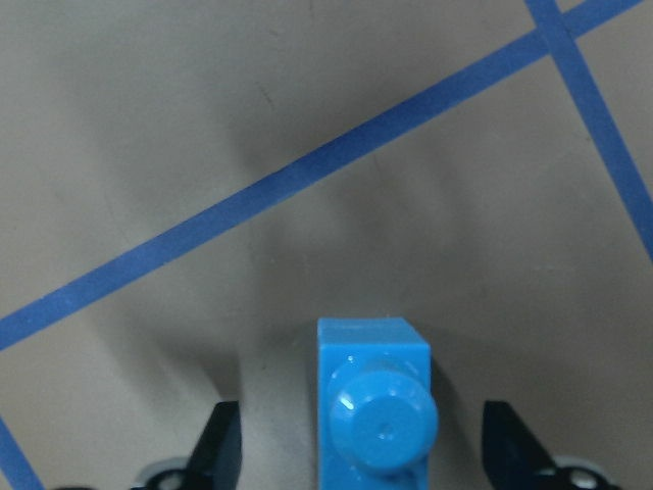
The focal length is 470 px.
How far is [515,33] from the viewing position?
0.164m

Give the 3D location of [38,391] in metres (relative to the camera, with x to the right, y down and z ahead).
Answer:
(-0.102, 0.050, 0.165)

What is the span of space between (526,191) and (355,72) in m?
0.073

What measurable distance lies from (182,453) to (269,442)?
0.031 m

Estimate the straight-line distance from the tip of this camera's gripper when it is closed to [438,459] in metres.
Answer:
0.036

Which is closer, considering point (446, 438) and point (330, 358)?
point (330, 358)

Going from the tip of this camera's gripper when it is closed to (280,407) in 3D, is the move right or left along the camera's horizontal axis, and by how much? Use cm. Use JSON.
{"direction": "left", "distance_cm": 3.0}

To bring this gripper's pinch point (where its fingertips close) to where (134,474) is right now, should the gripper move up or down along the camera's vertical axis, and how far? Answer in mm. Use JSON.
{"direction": "down", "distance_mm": 23}

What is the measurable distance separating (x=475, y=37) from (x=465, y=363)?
0.376ft

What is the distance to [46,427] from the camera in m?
0.166

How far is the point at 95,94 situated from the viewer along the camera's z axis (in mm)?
160

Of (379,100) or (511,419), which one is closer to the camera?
(511,419)

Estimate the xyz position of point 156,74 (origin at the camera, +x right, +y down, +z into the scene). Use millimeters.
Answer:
(-58, -59, 160)

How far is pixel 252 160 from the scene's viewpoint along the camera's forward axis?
16.3cm

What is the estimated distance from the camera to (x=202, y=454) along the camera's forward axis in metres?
0.119

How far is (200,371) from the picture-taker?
16.6 centimetres

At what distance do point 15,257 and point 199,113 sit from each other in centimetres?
8.0

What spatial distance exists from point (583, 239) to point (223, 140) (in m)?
0.131

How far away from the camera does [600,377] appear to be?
17.2 cm

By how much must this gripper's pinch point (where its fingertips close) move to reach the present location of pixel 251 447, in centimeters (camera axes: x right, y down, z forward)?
(-4.0, 1.4, 0.9)

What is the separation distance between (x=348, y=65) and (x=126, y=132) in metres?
0.079

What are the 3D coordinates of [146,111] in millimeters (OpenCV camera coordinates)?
(-62, -46, 161)

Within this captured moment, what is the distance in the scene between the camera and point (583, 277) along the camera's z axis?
0.556 feet

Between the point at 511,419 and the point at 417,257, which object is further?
the point at 417,257

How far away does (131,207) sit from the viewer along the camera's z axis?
0.162 metres
